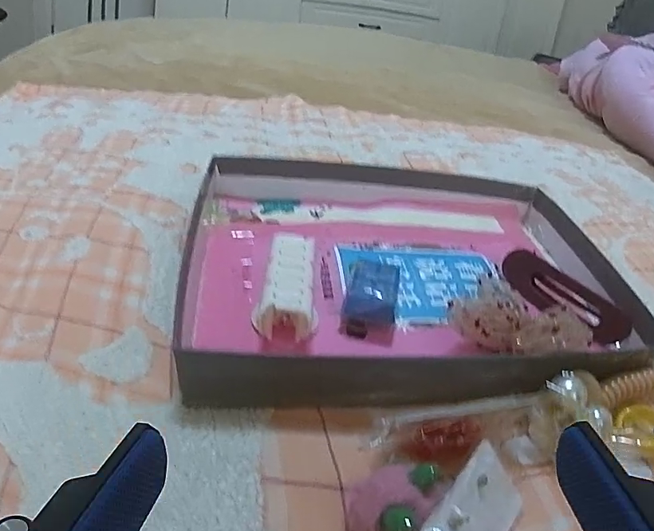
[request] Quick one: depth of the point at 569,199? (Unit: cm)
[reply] 51.2 cm
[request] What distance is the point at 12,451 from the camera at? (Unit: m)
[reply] 0.182 m
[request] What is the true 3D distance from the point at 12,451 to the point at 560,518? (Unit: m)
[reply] 0.259 m
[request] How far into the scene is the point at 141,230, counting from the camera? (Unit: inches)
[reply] 13.7 in
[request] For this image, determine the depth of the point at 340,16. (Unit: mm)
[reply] 2470 mm
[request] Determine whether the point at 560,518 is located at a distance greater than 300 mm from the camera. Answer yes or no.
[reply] no
